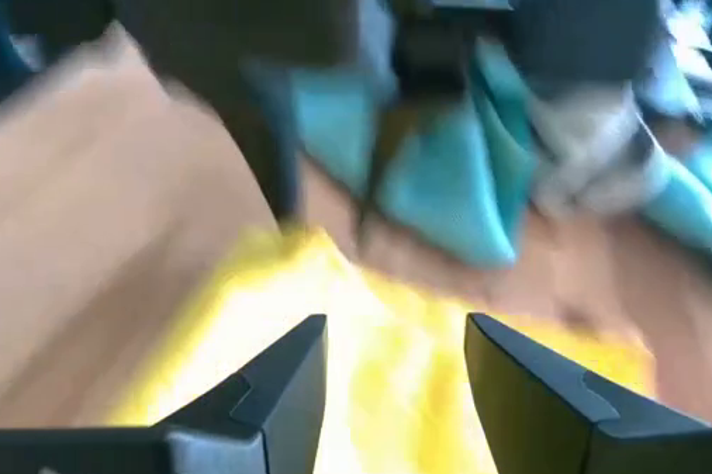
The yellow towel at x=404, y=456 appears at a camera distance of 17.2 cm.
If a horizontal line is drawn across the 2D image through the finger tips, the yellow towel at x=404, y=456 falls below it.
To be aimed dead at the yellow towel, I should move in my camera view down.
